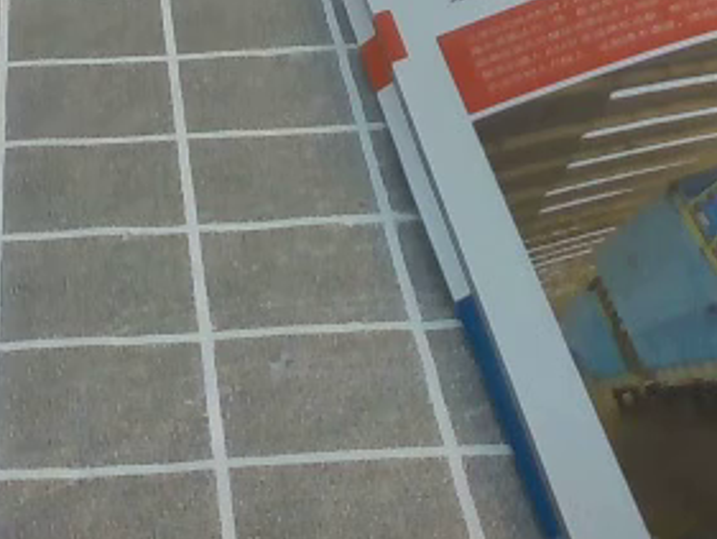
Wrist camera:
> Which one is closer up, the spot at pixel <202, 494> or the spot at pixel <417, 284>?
The spot at pixel <202, 494>
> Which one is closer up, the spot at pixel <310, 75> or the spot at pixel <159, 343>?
The spot at pixel <159, 343>
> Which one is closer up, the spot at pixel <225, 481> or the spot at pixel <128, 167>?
The spot at pixel <225, 481>
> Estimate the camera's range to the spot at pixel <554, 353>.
34.6 centimetres
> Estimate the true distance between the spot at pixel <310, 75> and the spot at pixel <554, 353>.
14.2 centimetres
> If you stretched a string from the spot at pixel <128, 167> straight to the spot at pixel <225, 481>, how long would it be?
11.7 centimetres
